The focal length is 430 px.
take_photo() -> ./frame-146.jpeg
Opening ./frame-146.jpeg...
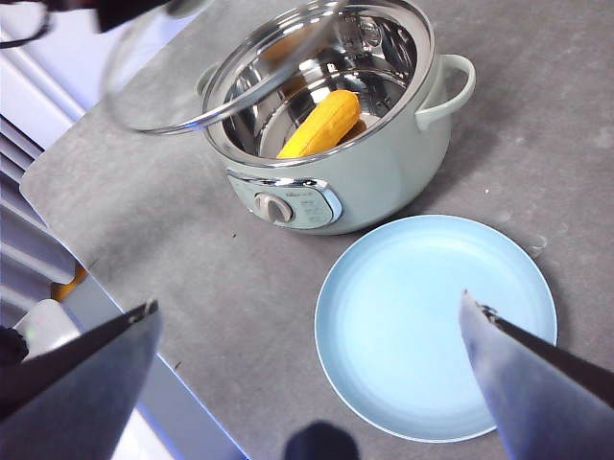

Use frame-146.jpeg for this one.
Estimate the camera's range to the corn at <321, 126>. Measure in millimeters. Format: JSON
{"answer_mm": 450}
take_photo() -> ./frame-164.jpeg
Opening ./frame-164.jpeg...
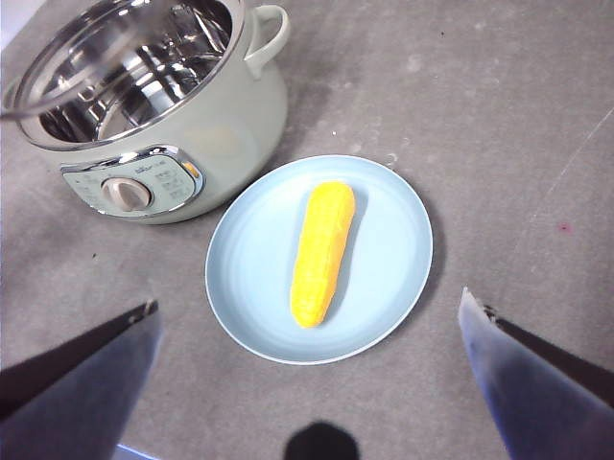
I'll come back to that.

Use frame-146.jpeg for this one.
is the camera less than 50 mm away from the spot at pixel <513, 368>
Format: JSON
{"answer": false}
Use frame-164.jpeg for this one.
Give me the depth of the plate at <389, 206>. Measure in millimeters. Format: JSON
{"answer_mm": 388}
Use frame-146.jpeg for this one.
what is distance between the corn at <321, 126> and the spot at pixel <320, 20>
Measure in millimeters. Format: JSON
{"answer_mm": 122}
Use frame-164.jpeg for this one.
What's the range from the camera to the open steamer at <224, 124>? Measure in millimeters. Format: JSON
{"answer_mm": 372}
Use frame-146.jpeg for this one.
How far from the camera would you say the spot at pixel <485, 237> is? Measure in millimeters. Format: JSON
{"answer_mm": 393}
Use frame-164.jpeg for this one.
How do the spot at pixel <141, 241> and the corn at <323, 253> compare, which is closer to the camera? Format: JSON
{"answer": "corn at <323, 253>"}
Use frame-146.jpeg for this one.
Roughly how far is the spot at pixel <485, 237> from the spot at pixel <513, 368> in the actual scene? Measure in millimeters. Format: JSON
{"answer_mm": 312}
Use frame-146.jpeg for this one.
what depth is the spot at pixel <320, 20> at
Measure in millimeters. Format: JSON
{"answer_mm": 473}
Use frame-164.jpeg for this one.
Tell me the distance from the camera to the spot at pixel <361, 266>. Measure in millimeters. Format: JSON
{"answer_mm": 368}
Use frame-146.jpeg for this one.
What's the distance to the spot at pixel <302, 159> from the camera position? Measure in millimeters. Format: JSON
{"answer_mm": 361}
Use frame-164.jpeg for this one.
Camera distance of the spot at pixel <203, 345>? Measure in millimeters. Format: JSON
{"answer_mm": 374}
